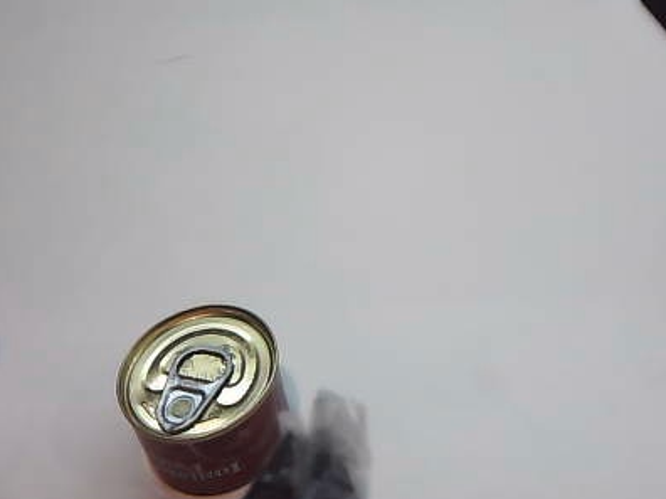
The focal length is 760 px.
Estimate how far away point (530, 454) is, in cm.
27.1
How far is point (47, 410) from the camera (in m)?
0.297
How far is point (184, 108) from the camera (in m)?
0.451
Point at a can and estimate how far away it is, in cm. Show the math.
Position in the image: (199, 395)
Opposite edges: (175, 316), (242, 485)
Span in pixels = √((242 − 175)² + (485 − 316)²) = 182 px
True span ≈ 6.3 cm
Depth = focal length × true span / span in pixels = 760 × 6.3 / 182 = 26.3 cm
